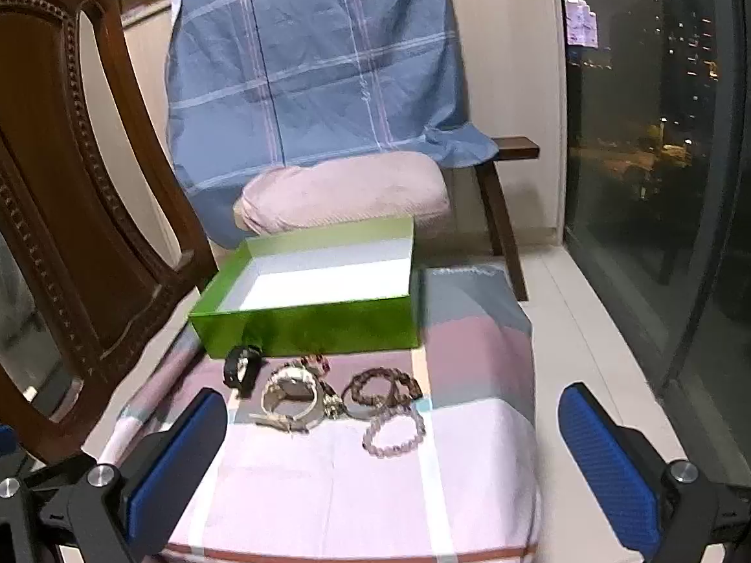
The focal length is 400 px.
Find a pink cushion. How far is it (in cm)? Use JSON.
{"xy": [343, 196], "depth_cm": 67.9}
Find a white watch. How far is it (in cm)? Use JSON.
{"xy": [291, 397], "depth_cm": 39.8}
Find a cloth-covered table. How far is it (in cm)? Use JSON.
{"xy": [336, 490], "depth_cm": 30.0}
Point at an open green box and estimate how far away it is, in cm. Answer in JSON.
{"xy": [311, 322], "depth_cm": 42.8}
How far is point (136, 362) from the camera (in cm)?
38.6
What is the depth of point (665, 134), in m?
0.71
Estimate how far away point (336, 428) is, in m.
0.36
